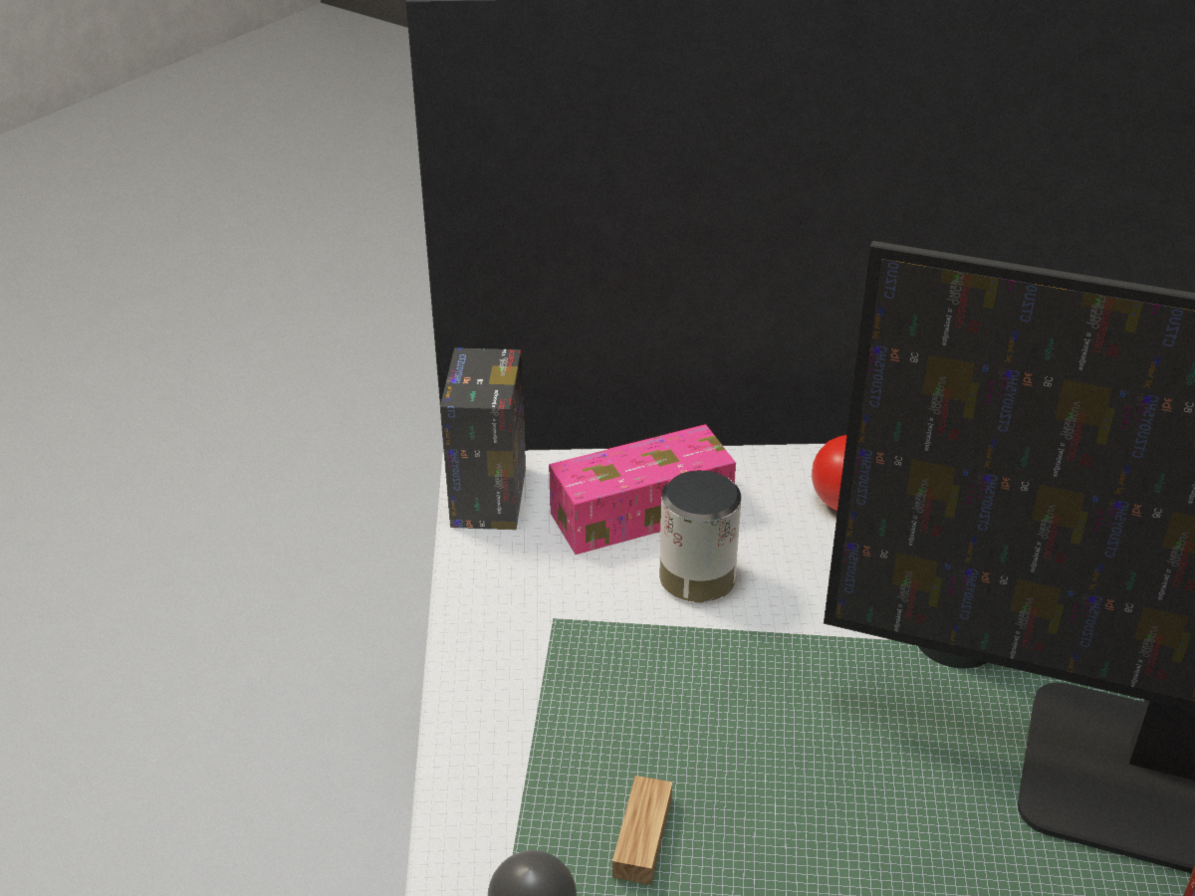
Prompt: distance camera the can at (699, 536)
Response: 1.33 m

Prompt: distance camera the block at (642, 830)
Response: 1.14 m

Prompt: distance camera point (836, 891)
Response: 1.12 m

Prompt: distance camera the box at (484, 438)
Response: 1.40 m

